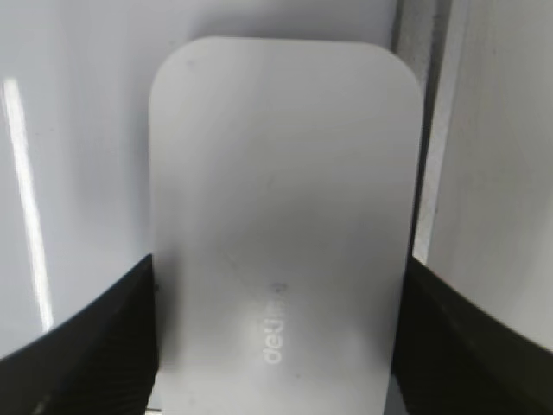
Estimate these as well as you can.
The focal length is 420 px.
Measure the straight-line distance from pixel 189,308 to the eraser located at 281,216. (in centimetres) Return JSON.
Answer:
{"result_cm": 3.2}
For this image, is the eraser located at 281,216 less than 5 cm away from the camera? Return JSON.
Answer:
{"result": false}
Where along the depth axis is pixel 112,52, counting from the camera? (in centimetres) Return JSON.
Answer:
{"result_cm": 12.8}
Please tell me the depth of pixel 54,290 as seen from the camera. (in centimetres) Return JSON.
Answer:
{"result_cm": 15.4}
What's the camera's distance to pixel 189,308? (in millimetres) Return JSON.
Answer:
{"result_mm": 102}
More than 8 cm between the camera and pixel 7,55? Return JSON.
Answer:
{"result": true}
